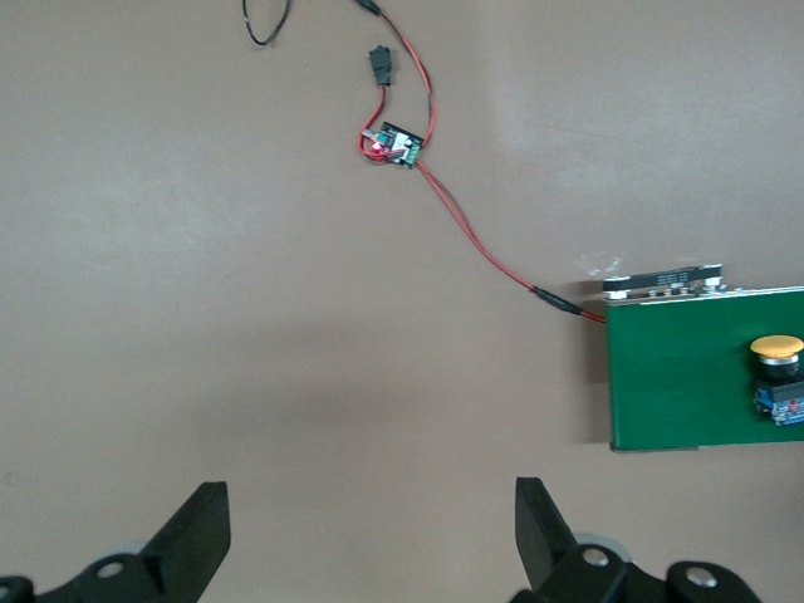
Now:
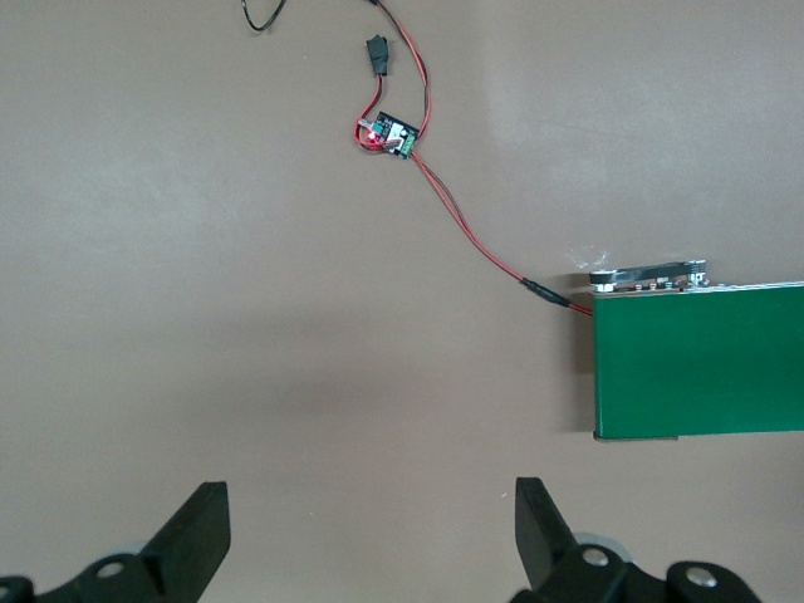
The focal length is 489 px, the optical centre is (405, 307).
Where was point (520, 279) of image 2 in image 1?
[530, 287]
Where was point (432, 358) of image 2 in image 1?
[442, 370]
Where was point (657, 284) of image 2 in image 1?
[672, 290]
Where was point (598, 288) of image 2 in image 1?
[611, 295]
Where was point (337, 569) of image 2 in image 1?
[349, 587]
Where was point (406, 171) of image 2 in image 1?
[411, 181]
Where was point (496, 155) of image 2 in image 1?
[503, 162]
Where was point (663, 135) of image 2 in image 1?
[674, 137]
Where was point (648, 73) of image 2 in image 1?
[656, 75]
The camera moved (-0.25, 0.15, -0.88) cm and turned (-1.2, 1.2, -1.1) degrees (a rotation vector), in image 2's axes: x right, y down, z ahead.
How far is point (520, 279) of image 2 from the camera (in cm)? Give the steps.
Match in image 1: (530, 287)
Lens distortion: small
Without the rotation = (530, 287) rotated by (1.2, -1.2, 1.1) degrees = (520, 279)
Disparity in x = 520 - 520 = 0 px, too small to triangulate
Depth by eye ~ 55.3 cm
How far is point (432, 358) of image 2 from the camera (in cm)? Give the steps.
Match in image 1: (442, 370)
Lens distortion: small
Without the rotation = (442, 370) rotated by (1.2, -1.2, 1.1) degrees = (431, 360)
Disparity in y = 360 - 358 = 2 px, too small to triangulate
Depth by eye ~ 58.1 cm
